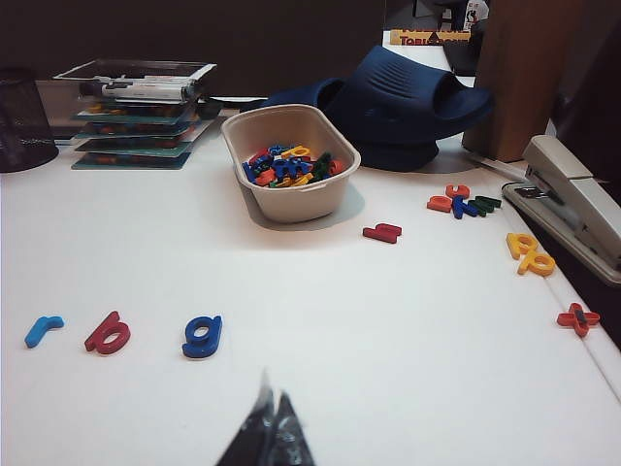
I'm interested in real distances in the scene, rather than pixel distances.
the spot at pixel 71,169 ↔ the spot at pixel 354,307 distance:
0.391 metres
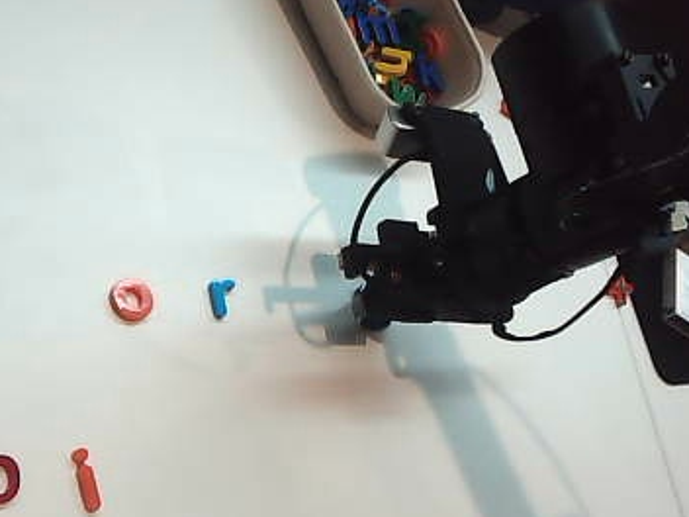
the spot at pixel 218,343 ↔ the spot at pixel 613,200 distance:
0.229 metres
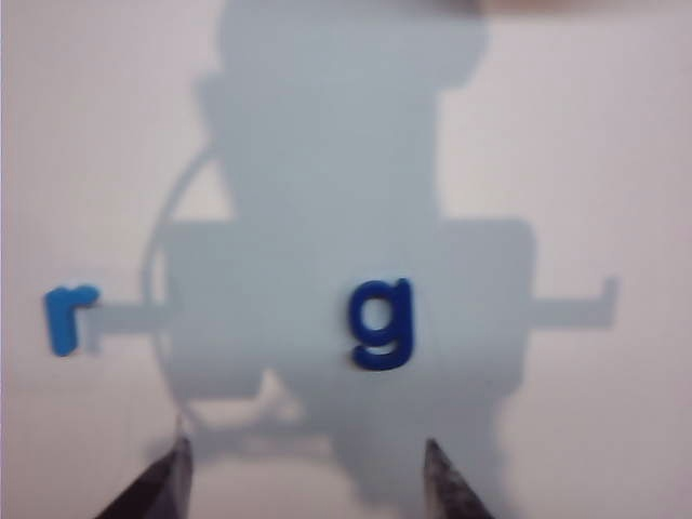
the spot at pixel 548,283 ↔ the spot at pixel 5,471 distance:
0.211 metres
